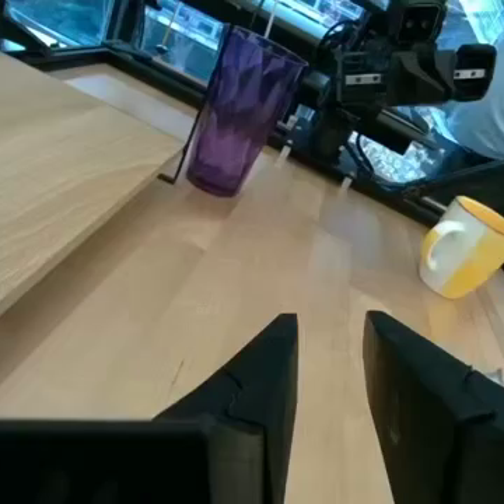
Looking at the picture, what's the actual width of the mug @ [471, 244]? Report lengths in centimetres. No need to be exact. Answer in JSON. -> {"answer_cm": 12}
The purple tumbler @ [252, 86] — real length? Report lengths in centimetres. No need to be exact. Answer in JSON. -> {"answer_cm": 16}
Using depth, how far is the mug @ [471, 244] from the purple tumbler @ [252, 86]? Report lengths in centimetres. No need to be exact. Answer in JSON. -> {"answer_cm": 29}
will need to grip the purple tumbler @ [252, 86], how wide is it
Report lengths in centimetres. No need to be exact. Answer in JSON. -> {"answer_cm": 7}
